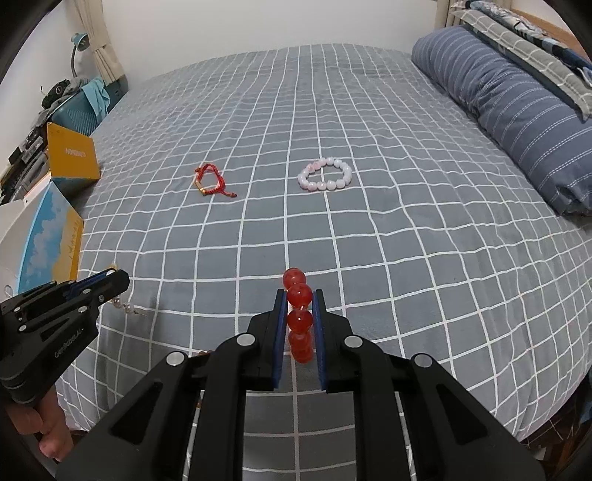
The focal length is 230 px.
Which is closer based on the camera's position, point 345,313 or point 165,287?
point 345,313

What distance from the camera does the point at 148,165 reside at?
0.37 m

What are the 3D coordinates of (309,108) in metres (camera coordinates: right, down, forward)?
(0.017, -0.301, 0.458)

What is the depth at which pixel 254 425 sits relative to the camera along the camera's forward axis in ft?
0.44

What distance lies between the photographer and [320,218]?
25.2 cm

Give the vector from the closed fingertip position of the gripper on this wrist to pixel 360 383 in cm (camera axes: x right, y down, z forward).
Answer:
(1.6, 0.4, -7.5)

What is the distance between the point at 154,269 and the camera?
228 mm

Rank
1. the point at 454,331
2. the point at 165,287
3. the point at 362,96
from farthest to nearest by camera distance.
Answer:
the point at 362,96 → the point at 165,287 → the point at 454,331

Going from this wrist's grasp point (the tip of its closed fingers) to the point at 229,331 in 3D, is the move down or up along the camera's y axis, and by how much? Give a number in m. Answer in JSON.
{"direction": "down", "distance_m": 0.045}

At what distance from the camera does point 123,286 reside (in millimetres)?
144

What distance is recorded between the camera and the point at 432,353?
16.3 cm

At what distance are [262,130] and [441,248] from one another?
37.1 centimetres

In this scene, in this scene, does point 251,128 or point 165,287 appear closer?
point 165,287

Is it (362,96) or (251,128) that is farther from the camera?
(362,96)

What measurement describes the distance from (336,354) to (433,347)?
0.15 m

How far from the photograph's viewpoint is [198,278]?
0.22m

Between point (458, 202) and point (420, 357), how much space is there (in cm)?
27.7

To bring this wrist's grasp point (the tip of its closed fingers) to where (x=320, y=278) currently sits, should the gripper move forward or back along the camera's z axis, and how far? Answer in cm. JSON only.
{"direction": "forward", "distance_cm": 8.3}

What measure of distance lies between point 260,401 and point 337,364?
0.428 ft

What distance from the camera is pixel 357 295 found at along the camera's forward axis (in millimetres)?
202

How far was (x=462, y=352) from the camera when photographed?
15.6 centimetres

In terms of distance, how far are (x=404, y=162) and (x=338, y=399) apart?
32.2cm

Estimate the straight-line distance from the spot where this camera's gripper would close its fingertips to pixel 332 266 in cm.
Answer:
9.5

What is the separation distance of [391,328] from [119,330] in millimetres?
292

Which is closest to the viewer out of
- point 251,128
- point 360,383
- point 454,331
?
point 360,383

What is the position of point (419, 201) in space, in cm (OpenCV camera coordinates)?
(14.9, -5.0, 26.1)

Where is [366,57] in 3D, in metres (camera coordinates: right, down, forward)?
(0.257, -0.736, 0.666)
